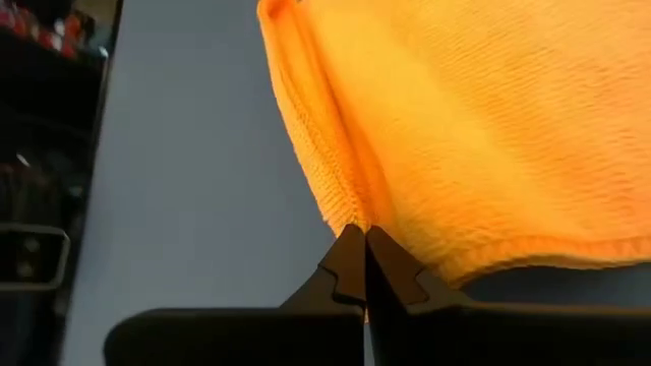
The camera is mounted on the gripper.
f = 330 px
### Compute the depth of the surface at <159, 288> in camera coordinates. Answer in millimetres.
Roughly 192 millimetres.

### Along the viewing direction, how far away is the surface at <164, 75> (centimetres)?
Roughly 27.4 centimetres.

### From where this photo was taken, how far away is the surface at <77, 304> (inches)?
Roughly 9.7 inches.

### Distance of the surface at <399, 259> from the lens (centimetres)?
Roughly 7.8 centimetres.

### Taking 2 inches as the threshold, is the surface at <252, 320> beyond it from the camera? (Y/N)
N.

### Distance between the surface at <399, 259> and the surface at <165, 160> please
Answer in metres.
Roughly 0.206 metres.

